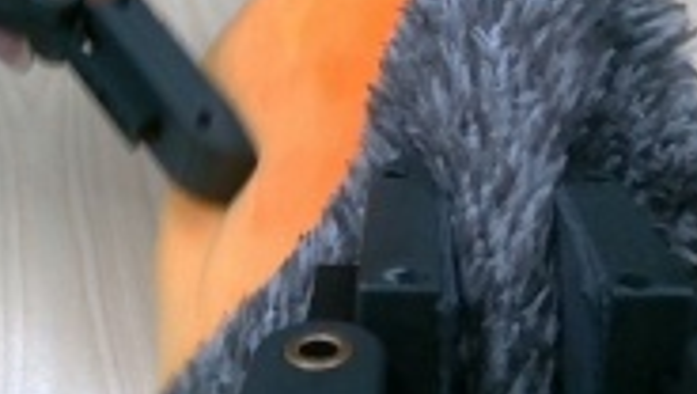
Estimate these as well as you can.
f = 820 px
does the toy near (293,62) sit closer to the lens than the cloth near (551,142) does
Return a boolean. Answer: False
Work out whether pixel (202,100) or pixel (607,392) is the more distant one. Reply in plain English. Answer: Pixel (202,100), I'd say.
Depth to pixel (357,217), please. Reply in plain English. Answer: Somewhere near 9.7 centimeters.
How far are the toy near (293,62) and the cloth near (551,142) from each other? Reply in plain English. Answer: roughly 5.4 centimeters
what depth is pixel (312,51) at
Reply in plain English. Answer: 13.0 centimeters from the camera.
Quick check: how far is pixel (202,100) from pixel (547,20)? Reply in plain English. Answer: That's roughly 6.9 centimeters.
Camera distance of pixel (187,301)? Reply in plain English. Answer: 13.3 centimeters or so.
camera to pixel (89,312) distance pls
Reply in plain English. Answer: About 26.9 centimeters from the camera.
